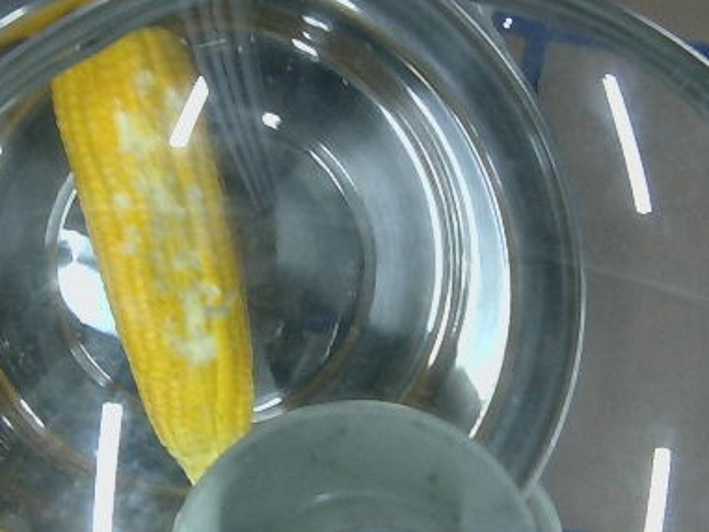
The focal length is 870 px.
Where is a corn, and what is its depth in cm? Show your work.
Position in the image: (129, 105)
Edge pixels: (102, 274), (229, 237)
Span in the image = √((229 - 102)² + (274 - 237)²) = 132 px
Real span ≈ 4.6 cm
Depth = focal length × real span / span in the image = 870 × 4.6 / 132 = 30.3 cm
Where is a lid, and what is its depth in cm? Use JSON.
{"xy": [555, 244], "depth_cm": 27.5}
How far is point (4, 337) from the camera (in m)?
0.304
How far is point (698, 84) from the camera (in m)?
0.190
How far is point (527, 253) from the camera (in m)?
0.278
